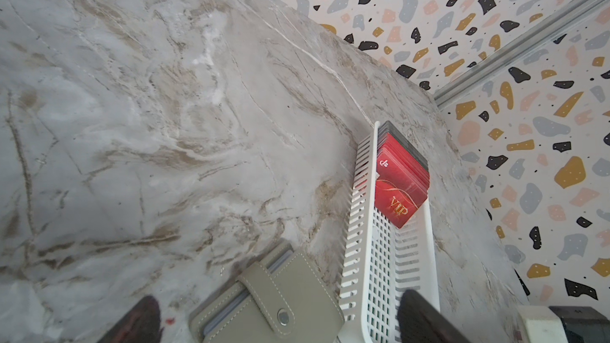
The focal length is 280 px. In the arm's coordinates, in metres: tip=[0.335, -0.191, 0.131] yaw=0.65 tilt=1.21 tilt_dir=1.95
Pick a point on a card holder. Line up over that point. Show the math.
Card holder: at (264, 335)
Going straight down, the gripper lands at: (164, 339)
Error right in the image ≈ 0.068 m
Error up in the image ≈ 0.005 m
Image right, in the arm's axes = (cos(yaw), sin(yaw)) = (cos(0.65), sin(0.65)) = (0.796, 0.605)
Image up, in the arm's axes = (-sin(yaw), cos(yaw)) = (-0.605, 0.796)
Move = error right × image right + error up × image up = 0.068 × (0.796, 0.605) + 0.005 × (-0.605, 0.796) = (0.051, 0.045) m
New position = tip + move = (0.335, -0.191) + (0.051, 0.045) = (0.386, -0.146) m
Length of the move = √(0.051² + 0.045²) = 0.068 m
Lined up to begin with (within 0.02 m)? 0.068 ≥ 0.02, so no
